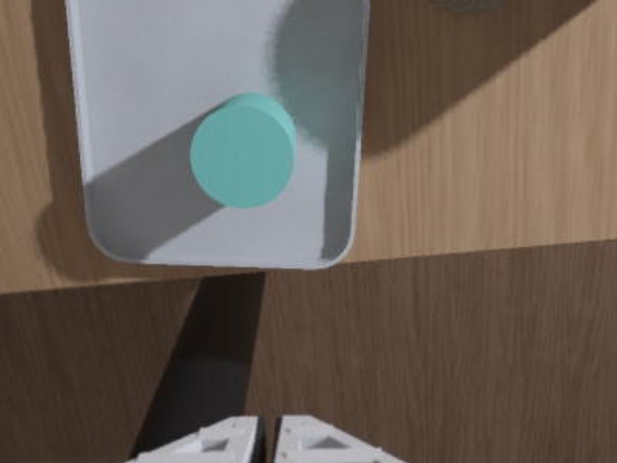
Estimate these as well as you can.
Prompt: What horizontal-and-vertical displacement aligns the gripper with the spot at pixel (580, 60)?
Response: right by 16 cm / up by 6 cm

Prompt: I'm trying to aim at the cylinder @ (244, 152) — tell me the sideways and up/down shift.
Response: left by 3 cm / up by 2 cm

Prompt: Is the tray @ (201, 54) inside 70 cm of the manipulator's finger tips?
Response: yes

